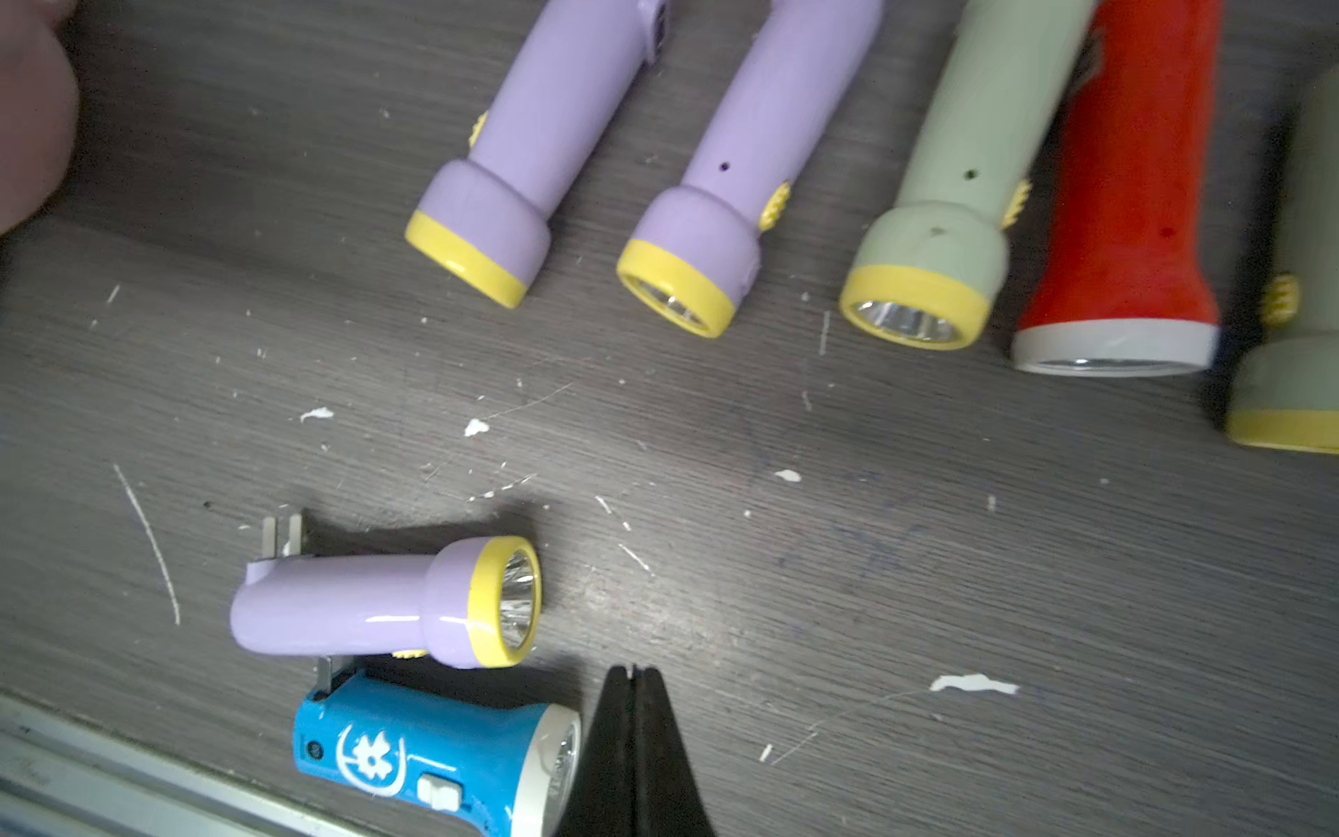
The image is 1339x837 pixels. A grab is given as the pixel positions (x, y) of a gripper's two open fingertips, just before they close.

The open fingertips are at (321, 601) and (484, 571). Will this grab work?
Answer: No

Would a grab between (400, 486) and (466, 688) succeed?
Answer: Yes

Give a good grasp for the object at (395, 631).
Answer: [[415, 499], [420, 676]]

